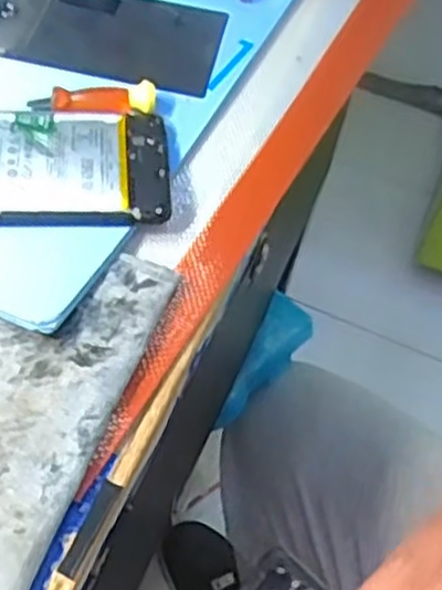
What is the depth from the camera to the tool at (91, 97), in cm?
41.0
